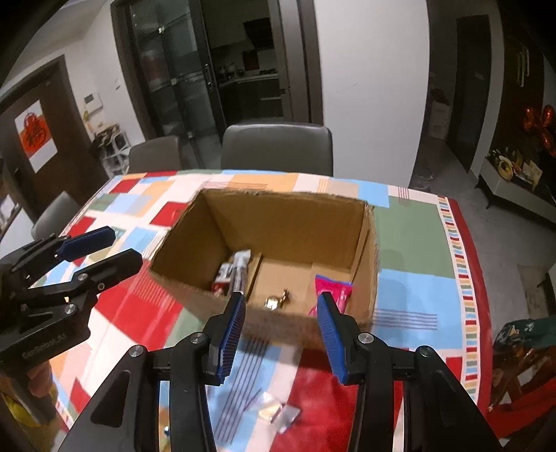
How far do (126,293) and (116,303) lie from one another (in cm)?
3.5

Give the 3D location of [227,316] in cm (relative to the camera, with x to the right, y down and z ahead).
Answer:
(-2.5, 3.5, 9.1)

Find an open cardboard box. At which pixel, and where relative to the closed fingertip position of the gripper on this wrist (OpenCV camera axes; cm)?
(288, 208), offset (0.9, -7.6, 14.3)

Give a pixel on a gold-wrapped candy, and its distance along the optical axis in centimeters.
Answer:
(275,301), 31.7 centimeters

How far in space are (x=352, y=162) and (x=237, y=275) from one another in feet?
3.906

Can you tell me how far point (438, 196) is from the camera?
1.470ft

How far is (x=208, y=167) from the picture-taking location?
1.784 m

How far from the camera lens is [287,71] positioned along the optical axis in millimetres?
1099

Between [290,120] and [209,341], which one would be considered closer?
[209,341]

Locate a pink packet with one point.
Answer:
(332, 290)

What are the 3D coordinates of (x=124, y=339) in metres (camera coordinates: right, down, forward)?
(-0.295, 0.188, 0.290)

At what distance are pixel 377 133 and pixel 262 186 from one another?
3.034 ft

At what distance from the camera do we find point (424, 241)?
1.195ft

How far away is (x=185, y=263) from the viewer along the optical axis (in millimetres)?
271

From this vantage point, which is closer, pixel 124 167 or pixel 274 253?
pixel 274 253

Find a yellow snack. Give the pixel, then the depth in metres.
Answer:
(278, 414), 0.205 metres

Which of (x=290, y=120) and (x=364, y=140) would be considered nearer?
(x=364, y=140)

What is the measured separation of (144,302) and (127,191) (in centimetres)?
56.4

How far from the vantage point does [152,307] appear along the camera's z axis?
33.5 centimetres

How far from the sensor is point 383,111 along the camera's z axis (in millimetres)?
931

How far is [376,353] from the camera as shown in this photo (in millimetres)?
66
